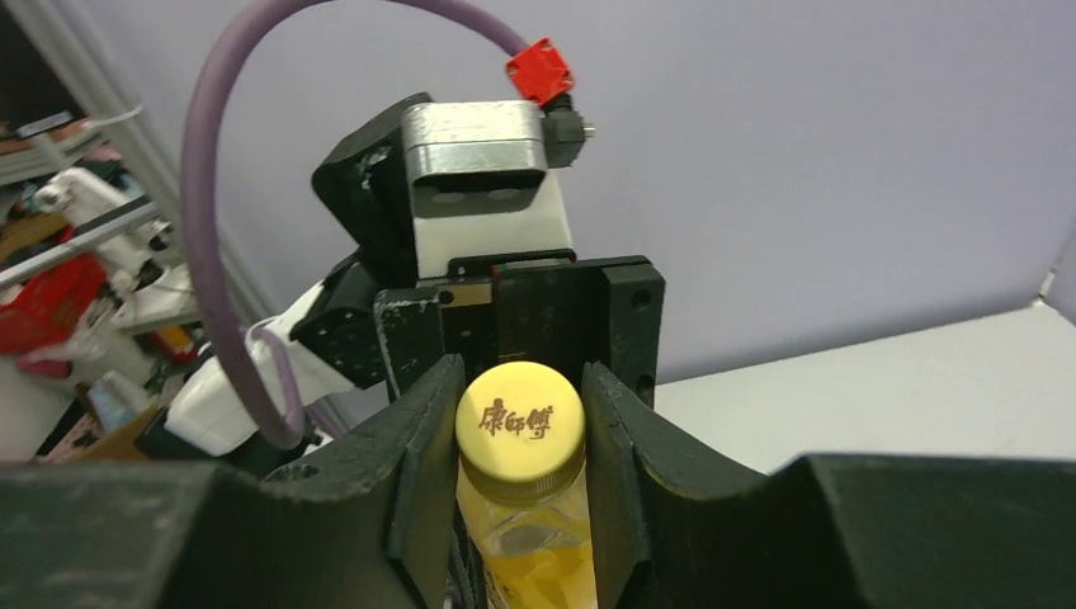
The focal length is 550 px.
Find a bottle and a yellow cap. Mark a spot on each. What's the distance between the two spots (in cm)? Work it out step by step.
Bottle: at (520, 494), depth ≈ 11.9 cm
Yellow cap: at (520, 405), depth ≈ 12.3 cm
Difference in the image plane ≈ 1.9 cm
Depth difference = 12.3 - 11.9 = 0.4 cm
Distance = √(difference in the image plane² + depth difference²) = √(1.9² + 0.4²) = 1.9 cm
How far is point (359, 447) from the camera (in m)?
0.086
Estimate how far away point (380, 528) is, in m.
0.066
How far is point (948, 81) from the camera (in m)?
0.577
